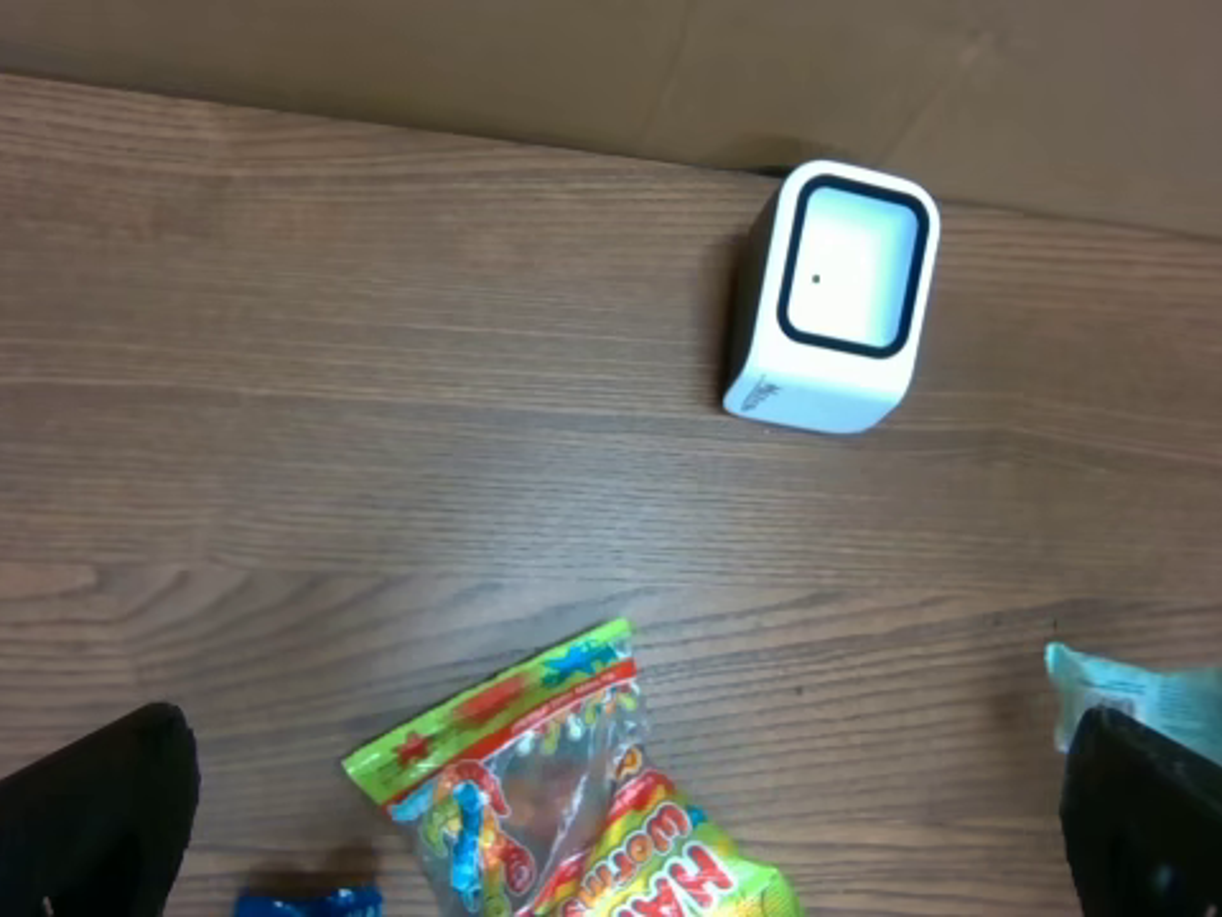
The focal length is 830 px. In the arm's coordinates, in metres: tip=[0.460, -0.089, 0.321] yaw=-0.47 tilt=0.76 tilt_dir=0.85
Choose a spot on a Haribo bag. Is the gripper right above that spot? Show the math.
Haribo bag: pixel (556, 829)
Spot straight below the gripper: (460, 704)
Gap right in the image ≈ 0.043 m
Gap up in the image ≈ -0.052 m
Image right, in the arm's axes = (cos(yaw), sin(yaw)) = (cos(-0.47), sin(-0.47)) = (0.892, -0.453)
Image up, in the arm's axes = (-sin(yaw), cos(yaw)) = (0.453, 0.892)
Move = gap right × image right + gap up × image up = 0.043 × (0.892, -0.453) + (-0.052) × (0.453, 0.892) = (0.015, -0.066) m
Goal = tip + move = (0.460, -0.089) + (0.015, -0.066) = (0.475, -0.155) m
Distance to move = √(0.015² + (-0.066)²) = 0.068 m
Lined up (within 0.02 m)? 0.068 ≥ 0.02, so no
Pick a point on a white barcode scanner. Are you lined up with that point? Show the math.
White barcode scanner: pixel (833, 281)
Spot straight below the gripper: (460, 704)
Gap right in the image ≈ 0.170 m
Gap up in the image ≈ 0.206 m
Image right, in the arm's axes = (cos(yaw), sin(yaw)) = (cos(-0.47), sin(-0.47)) = (0.892, -0.453)
Image up, in the arm's axes = (-sin(yaw), cos(yaw)) = (0.453, 0.892)
Move = gap right × image right + gap up × image up = 0.170 × (0.892, -0.453) + 0.206 × (0.453, 0.892) = (0.245, 0.107) m
Goal = tip + move = (0.460, -0.089) + (0.245, 0.107) = (0.705, 0.018) m
Distance to move = √(0.245² + 0.107²) = 0.267 m
Lined up (within 0.02 m)? 0.267 ≥ 0.02, so no
